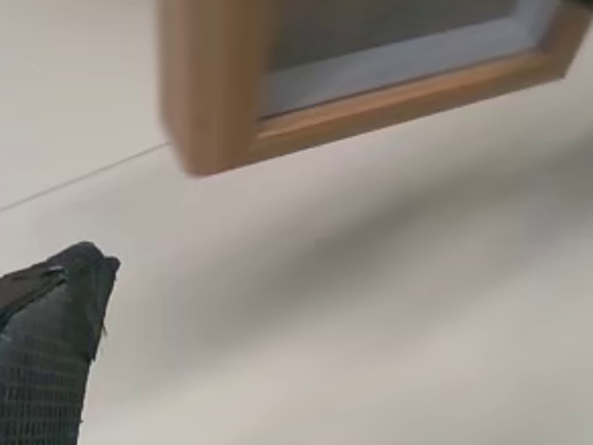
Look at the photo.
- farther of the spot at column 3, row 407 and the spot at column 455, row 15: the spot at column 455, row 15
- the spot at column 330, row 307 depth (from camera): 31.1 cm
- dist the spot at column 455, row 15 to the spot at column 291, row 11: 5.7 cm
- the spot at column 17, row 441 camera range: 7.6 cm
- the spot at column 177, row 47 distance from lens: 18.6 cm
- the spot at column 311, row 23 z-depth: 19.6 cm
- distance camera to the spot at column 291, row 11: 18.9 cm
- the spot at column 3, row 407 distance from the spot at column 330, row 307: 24.2 cm
